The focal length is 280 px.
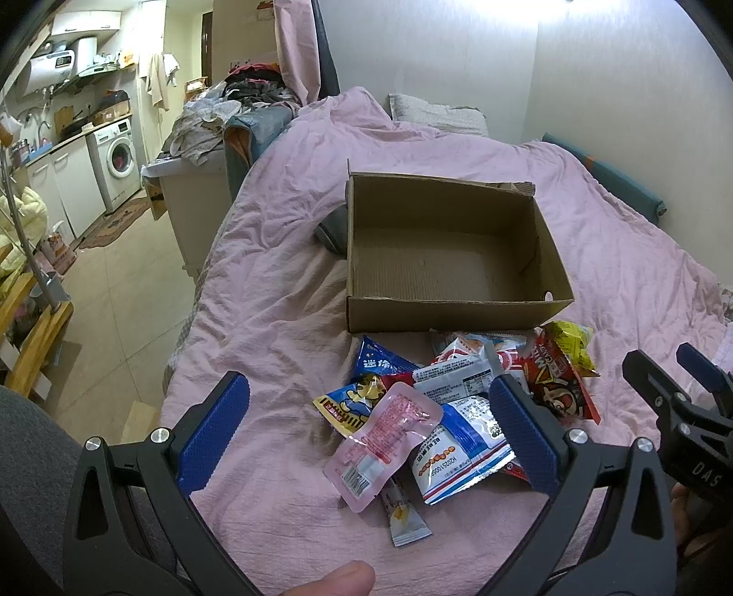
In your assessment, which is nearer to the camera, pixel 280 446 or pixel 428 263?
pixel 280 446

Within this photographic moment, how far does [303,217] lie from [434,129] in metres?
0.97

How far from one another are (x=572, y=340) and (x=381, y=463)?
0.895 ft

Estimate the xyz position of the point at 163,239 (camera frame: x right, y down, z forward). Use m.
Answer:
(-1.191, -0.320, 1.312)

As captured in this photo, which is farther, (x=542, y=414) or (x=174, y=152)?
(x=174, y=152)

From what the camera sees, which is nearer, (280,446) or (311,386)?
(280,446)

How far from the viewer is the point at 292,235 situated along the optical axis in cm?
47.0

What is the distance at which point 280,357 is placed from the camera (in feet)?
0.96

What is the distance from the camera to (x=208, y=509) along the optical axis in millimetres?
146

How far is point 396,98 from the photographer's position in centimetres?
136.7

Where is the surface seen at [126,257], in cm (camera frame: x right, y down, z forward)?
(-142.0, -21.5, 120.0)

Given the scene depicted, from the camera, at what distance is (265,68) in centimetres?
82.1

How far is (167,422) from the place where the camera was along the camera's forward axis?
19.1cm

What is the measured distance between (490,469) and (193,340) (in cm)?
34.7

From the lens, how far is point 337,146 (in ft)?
2.52

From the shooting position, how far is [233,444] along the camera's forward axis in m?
0.21

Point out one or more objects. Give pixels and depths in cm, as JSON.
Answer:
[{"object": "pink bedcover", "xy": [275, 294], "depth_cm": 37.1}, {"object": "thin small sachet", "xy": [403, 516], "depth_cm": 16.3}, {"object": "pink pouch", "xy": [383, 440], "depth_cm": 20.3}, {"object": "white-and-blue packet", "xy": [458, 452], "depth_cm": 16.4}]

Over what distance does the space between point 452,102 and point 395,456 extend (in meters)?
1.89
